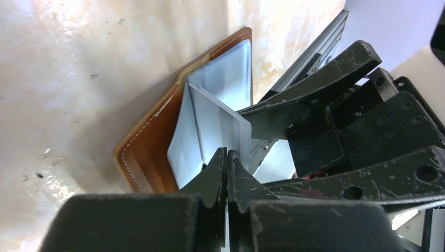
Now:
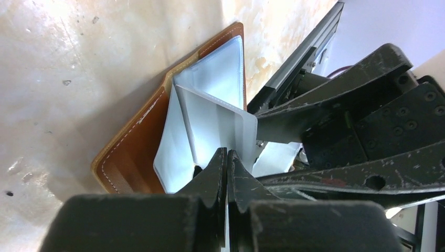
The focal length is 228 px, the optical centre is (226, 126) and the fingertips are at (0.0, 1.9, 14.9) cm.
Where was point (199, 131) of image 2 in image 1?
[205, 131]
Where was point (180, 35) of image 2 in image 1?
[194, 37]
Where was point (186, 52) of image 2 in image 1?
[198, 53]
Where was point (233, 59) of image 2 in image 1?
[242, 62]
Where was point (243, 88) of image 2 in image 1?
[250, 90]
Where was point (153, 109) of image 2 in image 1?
[167, 106]
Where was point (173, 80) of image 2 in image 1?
[186, 79]
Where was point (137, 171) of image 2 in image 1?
[151, 162]
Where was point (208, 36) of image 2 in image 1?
[219, 39]
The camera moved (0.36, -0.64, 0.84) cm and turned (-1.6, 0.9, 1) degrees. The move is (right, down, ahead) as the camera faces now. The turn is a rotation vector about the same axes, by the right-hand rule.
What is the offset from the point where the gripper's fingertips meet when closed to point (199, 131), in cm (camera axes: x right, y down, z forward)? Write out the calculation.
In image 1: (205, 131)
Lens distortion: small
Corrected for the turn = (205, 131) rotated by (1.6, -0.9, -1) degrees = (201, 125)
Parallax in y = 125 - 131 = -6 px, too small to triangulate
Depth by eye ~ 16.3 cm
Right of the camera = (x - centre x) * depth / focal length = (199 - 226) * 16.3 / 228 = -1.9 cm
Down from the camera = (y - centre y) * depth / focal length = (131 - 126) * 16.3 / 228 = 0.4 cm
From the fingertips = (right, down, depth) - fingertips = (-1.9, 0.4, 16.3) - (0.0, 1.9, 14.9) = (-1.9, -1.5, 1.4) cm
Is that point where the fingertips would close? no
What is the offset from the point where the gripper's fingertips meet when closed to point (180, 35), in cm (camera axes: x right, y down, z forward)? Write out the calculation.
In image 1: (194, 37)
Lens distortion: small
Corrected for the turn = (194, 37) rotated by (1.6, -0.9, -1) degrees = (188, 30)
Parallax in x = 188 - 180 = 8 px, too small to triangulate
Depth by eye ~ 13.9 cm
Right of the camera = (x - centre x) * depth / focal length = (180 - 226) * 13.9 / 228 = -2.8 cm
Down from the camera = (y - centre y) * depth / focal length = (35 - 126) * 13.9 / 228 = -5.5 cm
From the fingertips = (right, down, depth) - fingertips = (-2.8, -5.5, 13.9) - (0.0, 1.9, 14.9) = (-2.8, -7.4, -1.0) cm
Is that point where the fingertips would close? no
